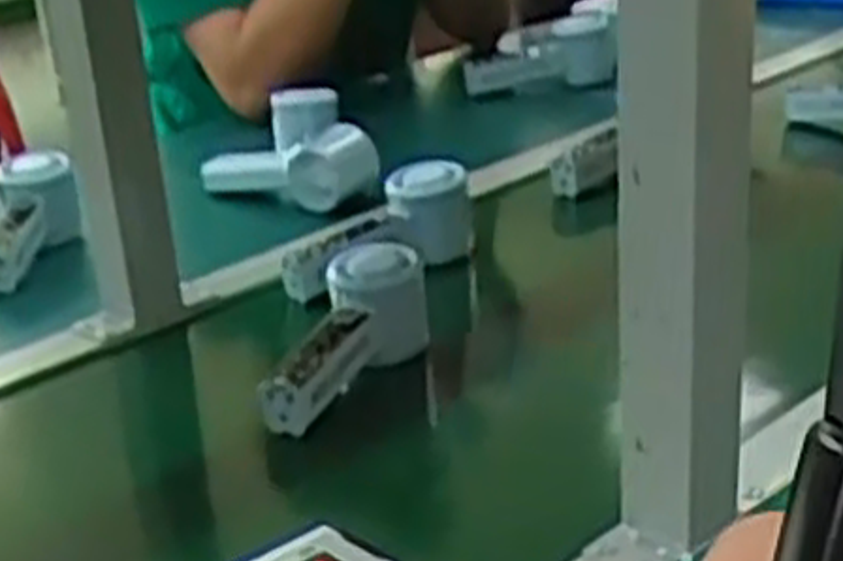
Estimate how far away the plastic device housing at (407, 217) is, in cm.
101.9
